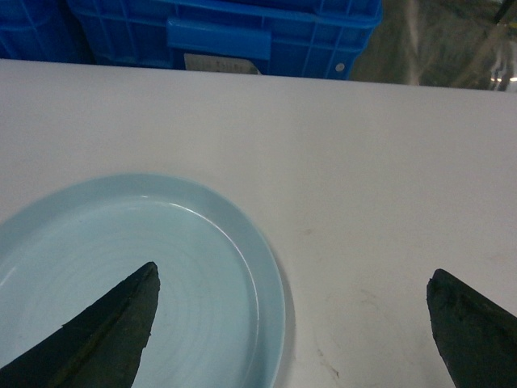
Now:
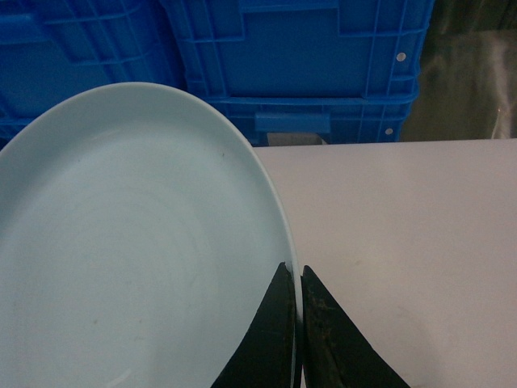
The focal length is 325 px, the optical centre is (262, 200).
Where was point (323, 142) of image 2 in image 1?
[260, 73]
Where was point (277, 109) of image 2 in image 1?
[199, 16]
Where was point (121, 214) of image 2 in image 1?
out of view
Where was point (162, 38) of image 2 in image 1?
out of view
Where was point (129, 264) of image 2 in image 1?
out of view
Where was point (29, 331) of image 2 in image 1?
out of view
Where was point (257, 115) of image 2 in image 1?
[170, 23]
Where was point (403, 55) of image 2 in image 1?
out of view
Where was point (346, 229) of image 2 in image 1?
[293, 185]
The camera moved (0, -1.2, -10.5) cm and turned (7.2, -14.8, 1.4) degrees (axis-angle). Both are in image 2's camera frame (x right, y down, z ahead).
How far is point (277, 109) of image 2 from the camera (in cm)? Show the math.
In image 1: (199, 16)
Lens distortion: small
Corrected for the turn = (199, 16) rotated by (-7.2, 14.8, -1.4) degrees = (281, 70)
Shift in y = 70 − 109 = -39 px
Pixels from centre = 70 − 200 = -130 px
Depth = (focal length × move down − pixels from centre × move ahead) ÷ shift = (325 × (-1.2) − (-130) × (-10.5)) ÷ (-39) = (-390 − 1365) ÷ (-39) = -1755 ÷ (-39) = 45.0 cm
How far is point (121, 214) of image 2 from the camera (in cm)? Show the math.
In image 1: out of view, so can't triangulate
Depth ≈ 13.7 cm
